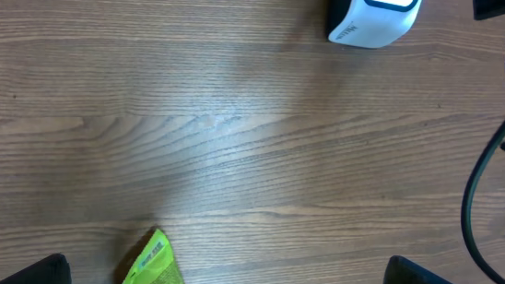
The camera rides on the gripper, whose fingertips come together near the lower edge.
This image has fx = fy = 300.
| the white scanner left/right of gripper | Right. |
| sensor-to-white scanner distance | 0.347 meters. |
